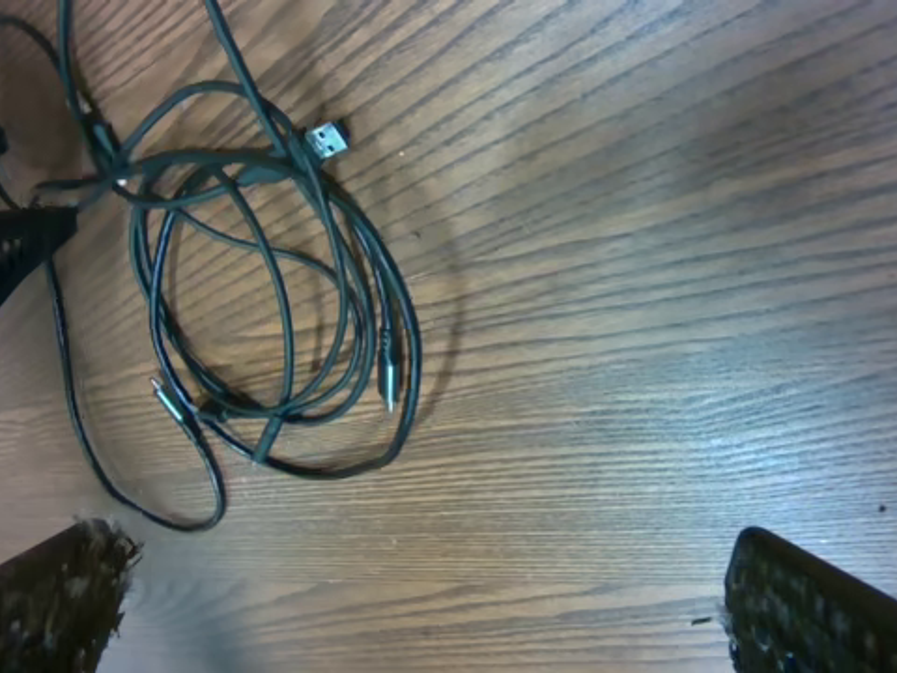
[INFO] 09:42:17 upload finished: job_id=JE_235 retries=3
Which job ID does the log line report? JE_235
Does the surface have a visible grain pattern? Yes, grain lines run across the surface.
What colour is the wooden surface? Brown
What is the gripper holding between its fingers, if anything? The gripper isn't holding anything.
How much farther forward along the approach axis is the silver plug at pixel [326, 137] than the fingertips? Measured along the approach axis, the fingertips are short of the silver plug at pixel [326, 137] by 16.7 cm.
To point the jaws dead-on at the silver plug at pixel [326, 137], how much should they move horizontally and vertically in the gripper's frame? Pointing the fingers straight at the silver plug at pixel [326, 137] calls for a shift of 4.3 cm left and 4.4 cm up.
